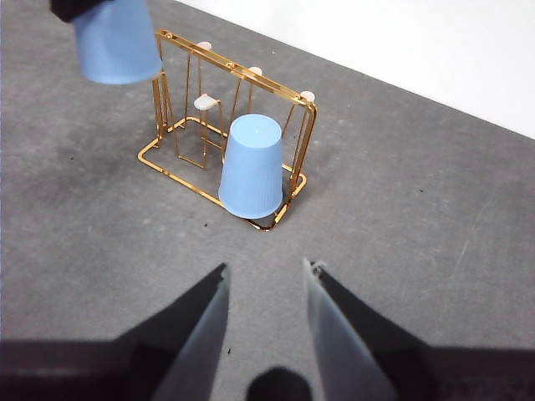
Teleop check — nudging the hand 130 mm forward, would it still be short of the blue cup at pixel 252,177? Yes.
Lateral offset, tool tip to the blue cup at pixel 252,177 in millimetres? Best guess: 24 mm left.
